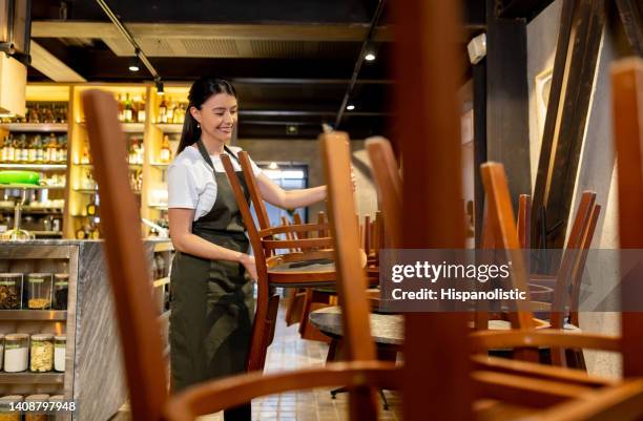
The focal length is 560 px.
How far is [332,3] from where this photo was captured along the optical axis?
539 cm

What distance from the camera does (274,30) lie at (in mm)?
5527

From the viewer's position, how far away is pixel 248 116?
9.59 m

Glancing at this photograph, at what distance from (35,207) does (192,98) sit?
5.84 m

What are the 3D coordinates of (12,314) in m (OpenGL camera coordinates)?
(-1.50, -0.51, -2.73)

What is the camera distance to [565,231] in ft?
12.3

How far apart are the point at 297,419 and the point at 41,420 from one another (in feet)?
4.24

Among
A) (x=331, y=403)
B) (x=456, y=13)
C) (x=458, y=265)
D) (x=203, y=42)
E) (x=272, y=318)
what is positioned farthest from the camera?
(x=203, y=42)

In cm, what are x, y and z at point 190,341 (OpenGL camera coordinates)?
(-46, -46, -198)

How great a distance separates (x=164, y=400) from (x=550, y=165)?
3793 millimetres

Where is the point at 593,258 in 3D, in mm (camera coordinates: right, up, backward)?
(1758, -313, -3631)

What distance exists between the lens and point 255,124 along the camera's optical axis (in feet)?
34.8

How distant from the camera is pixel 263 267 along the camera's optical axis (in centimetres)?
183

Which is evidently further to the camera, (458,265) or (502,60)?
(502,60)

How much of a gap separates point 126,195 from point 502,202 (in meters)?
0.75

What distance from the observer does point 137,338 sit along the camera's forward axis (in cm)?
50

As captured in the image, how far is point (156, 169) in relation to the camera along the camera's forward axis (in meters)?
7.11

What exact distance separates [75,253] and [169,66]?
197 inches

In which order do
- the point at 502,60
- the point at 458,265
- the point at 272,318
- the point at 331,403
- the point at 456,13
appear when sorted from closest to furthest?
the point at 456,13 → the point at 458,265 → the point at 272,318 → the point at 331,403 → the point at 502,60

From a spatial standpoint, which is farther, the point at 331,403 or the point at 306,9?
the point at 306,9

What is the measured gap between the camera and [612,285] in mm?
3441

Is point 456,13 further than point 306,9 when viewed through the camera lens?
No

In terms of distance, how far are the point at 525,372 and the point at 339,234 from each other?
0.95 feet
